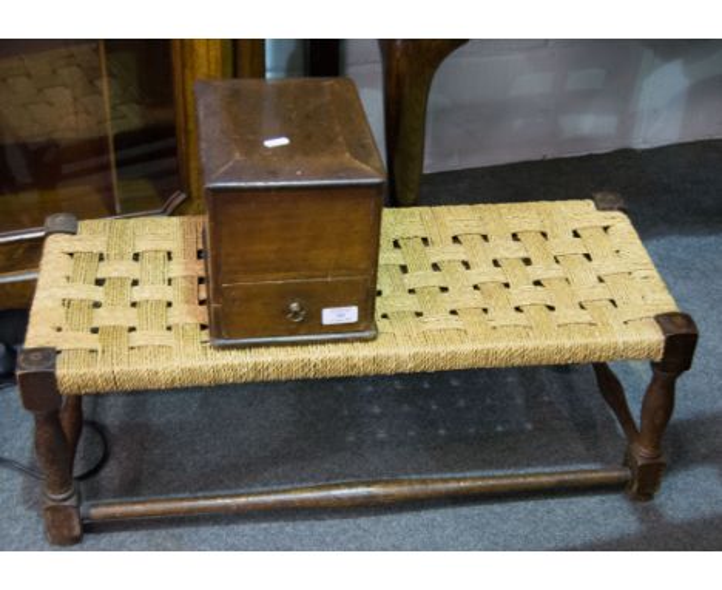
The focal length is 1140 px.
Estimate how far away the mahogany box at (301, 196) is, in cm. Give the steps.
Opposite edges: (289, 78), (289, 342)
True span: about 27.4 cm
Span in the image = 342 - 78 = 264 px
Depth = focal length * true span / span in the image = 1140 * 27.4 / 264 = 118.3 cm
